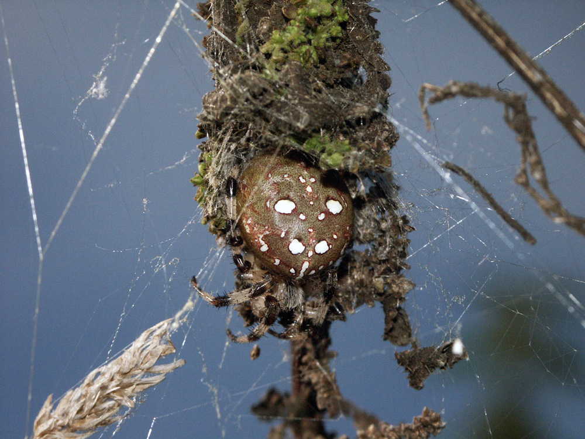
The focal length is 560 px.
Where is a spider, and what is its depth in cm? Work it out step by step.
Pixel: (285, 242)
Opposite edges: (272, 333), (297, 154)
Size in the image = √((297 − 272)² + (333 − 154)²) = 181 px
Actual size ≈ 2.0 cm
Distance from the camera = focal length × actual size ÷ size in the image = 560 × 2.0 ÷ 181 = 6.2 cm
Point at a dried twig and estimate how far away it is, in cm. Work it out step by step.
Pixel: (491, 201)
Opposite edges: (446, 161), (534, 243)
Size in the image = √((534 − 446)² + (243 − 161)²) = 120 px
Actual size ≈ 1.1 cm
Distance from the camera = focal length × actual size ÷ size in the image = 560 × 1.1 ÷ 120 = 5.1 cm
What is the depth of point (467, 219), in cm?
6.7
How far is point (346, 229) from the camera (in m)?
0.062
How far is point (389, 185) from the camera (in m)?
0.064
